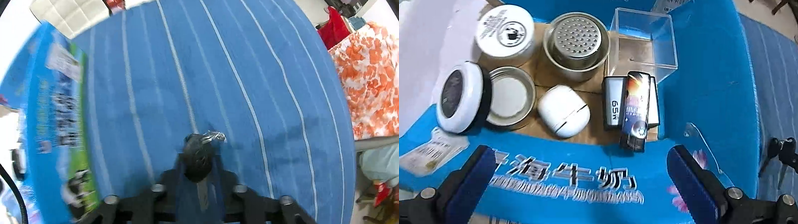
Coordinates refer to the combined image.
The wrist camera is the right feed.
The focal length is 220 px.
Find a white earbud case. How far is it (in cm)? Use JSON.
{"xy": [564, 114], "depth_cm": 21.6}
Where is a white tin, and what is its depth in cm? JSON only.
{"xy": [505, 34], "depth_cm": 21.8}
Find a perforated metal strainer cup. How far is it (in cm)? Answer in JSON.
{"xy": [576, 41], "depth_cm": 20.8}
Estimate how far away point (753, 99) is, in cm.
14.9
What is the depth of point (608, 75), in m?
0.231
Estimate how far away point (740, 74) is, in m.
0.165
